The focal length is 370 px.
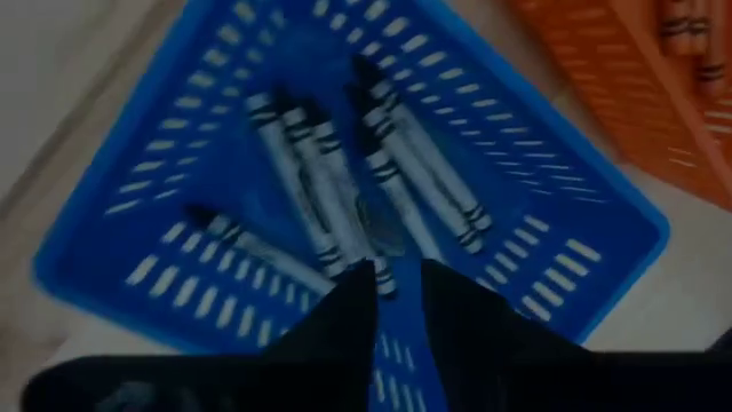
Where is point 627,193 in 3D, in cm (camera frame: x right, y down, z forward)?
(8.2, -0.5, 11.6)

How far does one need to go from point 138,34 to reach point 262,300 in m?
0.10

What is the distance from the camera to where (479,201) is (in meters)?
0.17

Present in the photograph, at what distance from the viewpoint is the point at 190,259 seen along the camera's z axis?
13.2cm

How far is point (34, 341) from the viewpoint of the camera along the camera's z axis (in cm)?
15.4

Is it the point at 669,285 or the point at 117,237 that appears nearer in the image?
the point at 117,237

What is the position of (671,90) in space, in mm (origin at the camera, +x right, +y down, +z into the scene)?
(92, -36, 111)

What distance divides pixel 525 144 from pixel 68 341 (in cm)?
20.1

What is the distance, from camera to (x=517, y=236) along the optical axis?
168 millimetres

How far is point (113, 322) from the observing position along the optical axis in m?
0.10

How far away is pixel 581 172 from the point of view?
11.8cm

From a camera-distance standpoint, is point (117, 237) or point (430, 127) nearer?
point (117, 237)

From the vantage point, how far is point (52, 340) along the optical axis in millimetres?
156

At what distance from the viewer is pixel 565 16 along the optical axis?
12.3 centimetres

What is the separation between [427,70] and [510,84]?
28 mm

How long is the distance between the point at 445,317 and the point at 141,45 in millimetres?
136

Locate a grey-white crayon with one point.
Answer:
[380, 275]

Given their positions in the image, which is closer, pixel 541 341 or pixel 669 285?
pixel 541 341
